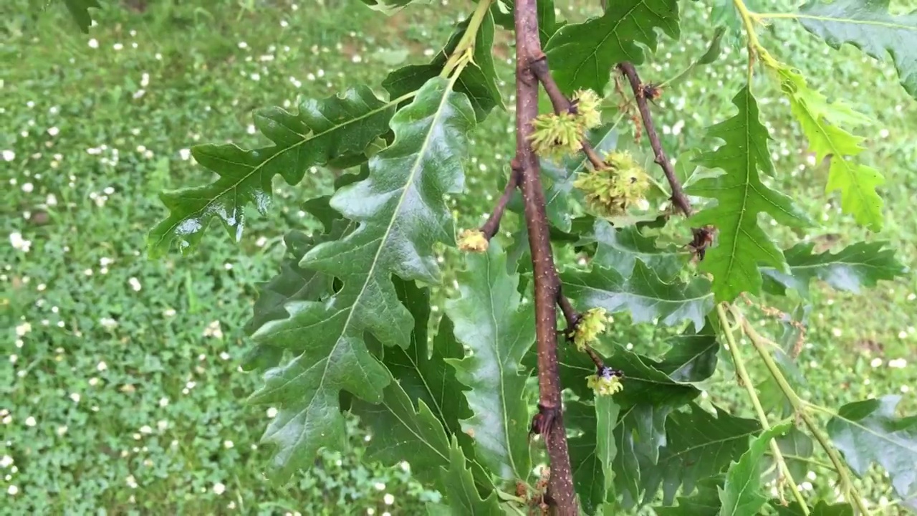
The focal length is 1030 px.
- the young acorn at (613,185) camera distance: 10.1 inches
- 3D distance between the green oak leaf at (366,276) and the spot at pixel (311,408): 1.5 inches
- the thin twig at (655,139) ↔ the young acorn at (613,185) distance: 4.2 inches
